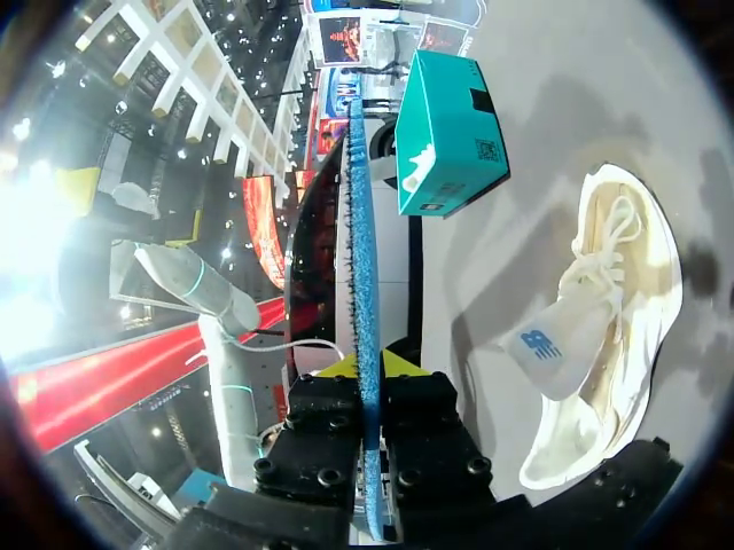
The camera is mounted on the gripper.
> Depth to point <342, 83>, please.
6074 mm.
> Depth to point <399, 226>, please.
2678 mm.
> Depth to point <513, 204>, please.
349 mm.
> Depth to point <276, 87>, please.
5936 mm.
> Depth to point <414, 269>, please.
2667 mm.
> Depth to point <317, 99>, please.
6270 mm.
